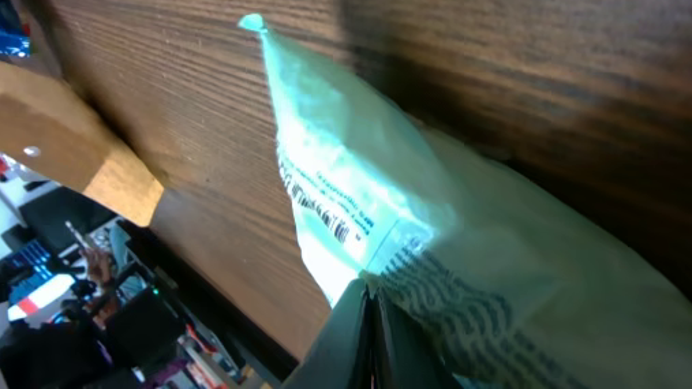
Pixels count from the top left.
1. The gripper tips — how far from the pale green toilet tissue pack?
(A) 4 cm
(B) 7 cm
A
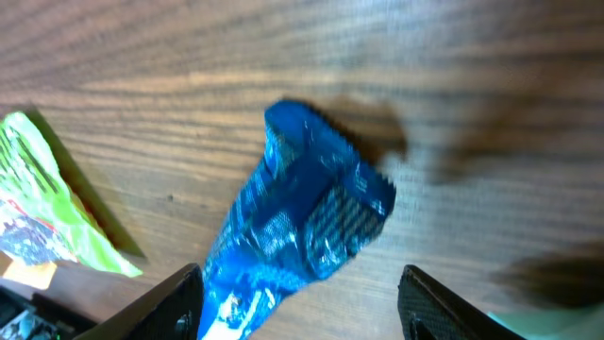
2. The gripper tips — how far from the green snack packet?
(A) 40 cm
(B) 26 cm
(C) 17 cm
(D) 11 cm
B
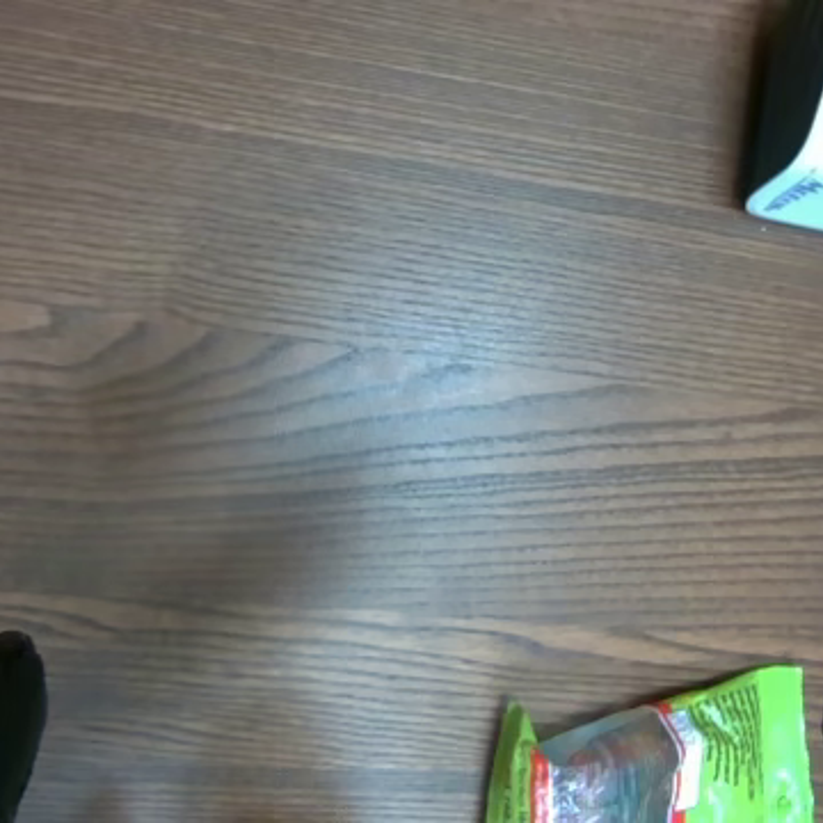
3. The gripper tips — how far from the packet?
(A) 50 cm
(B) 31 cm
B
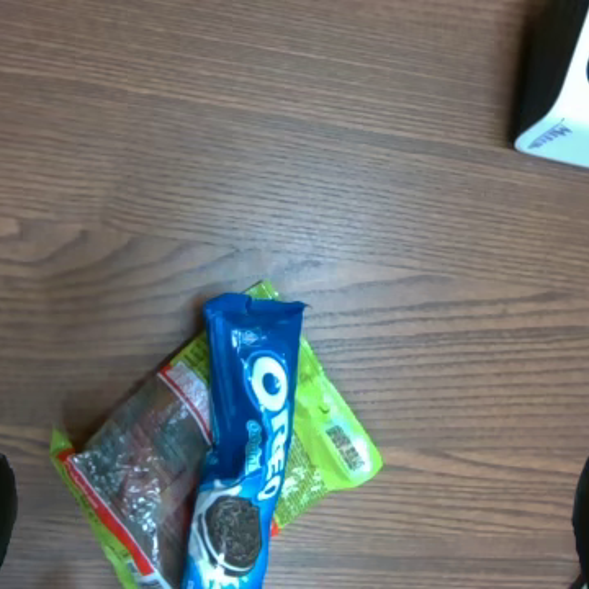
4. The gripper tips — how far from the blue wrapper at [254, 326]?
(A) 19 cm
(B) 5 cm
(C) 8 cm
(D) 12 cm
A
